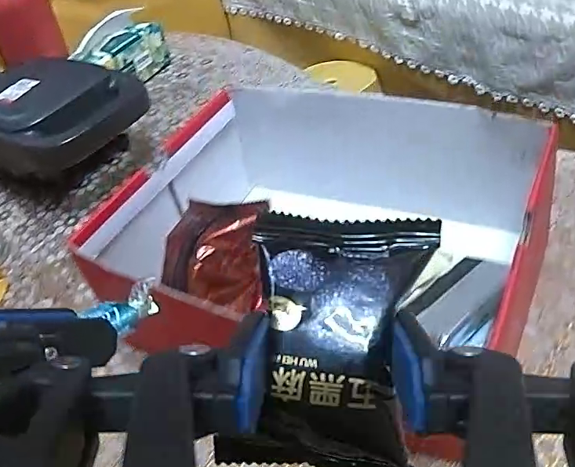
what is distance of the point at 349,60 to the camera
1.314 meters.
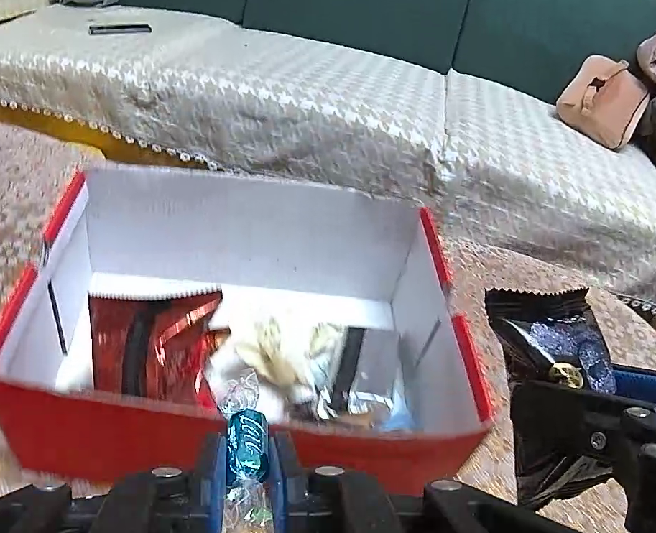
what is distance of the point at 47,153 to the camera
0.603 meters.
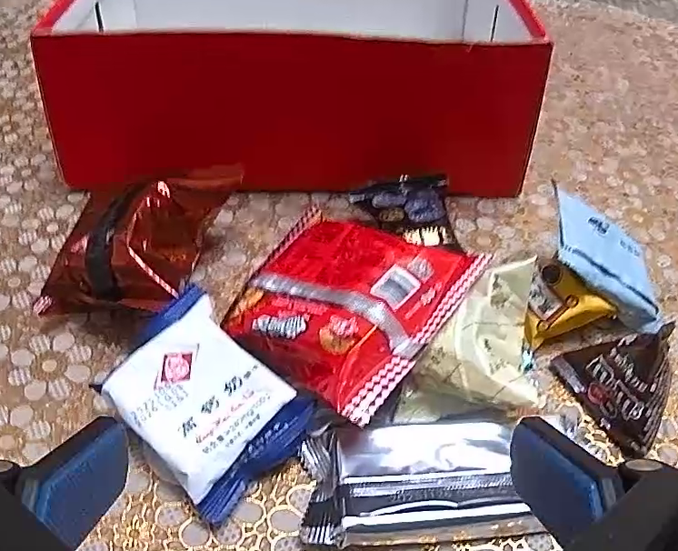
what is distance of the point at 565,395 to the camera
0.303 meters.
